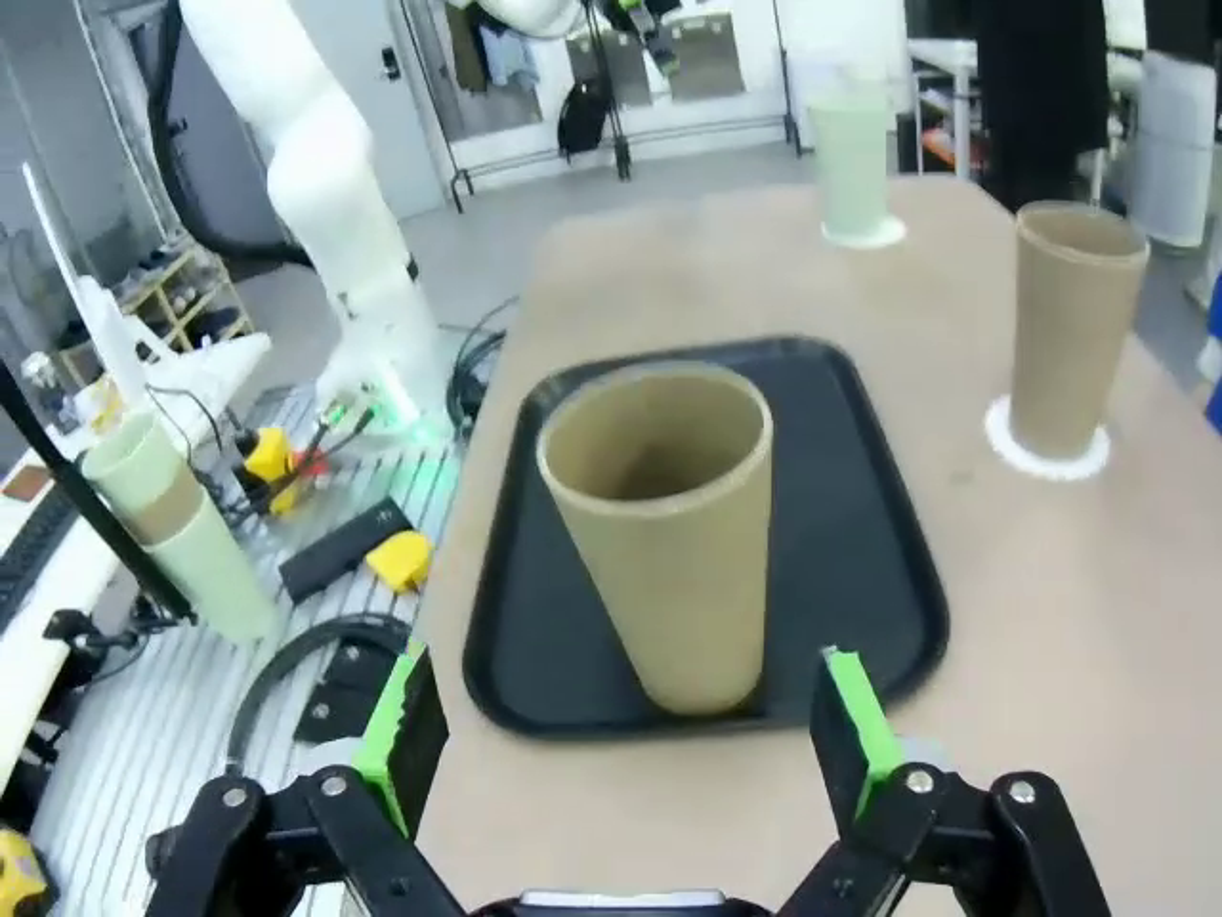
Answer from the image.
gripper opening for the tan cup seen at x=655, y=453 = 73 mm
